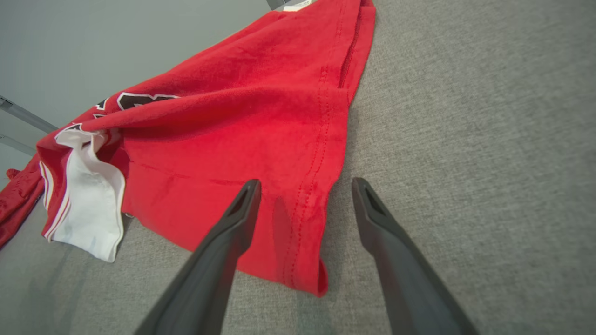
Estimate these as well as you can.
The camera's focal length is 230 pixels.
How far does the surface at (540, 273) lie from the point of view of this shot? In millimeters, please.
79
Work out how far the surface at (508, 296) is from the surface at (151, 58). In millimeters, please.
784
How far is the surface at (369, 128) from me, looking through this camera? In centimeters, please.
13.3
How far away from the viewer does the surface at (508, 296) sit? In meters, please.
0.081
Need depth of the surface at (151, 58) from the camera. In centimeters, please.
60.3
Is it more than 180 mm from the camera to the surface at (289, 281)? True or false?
false
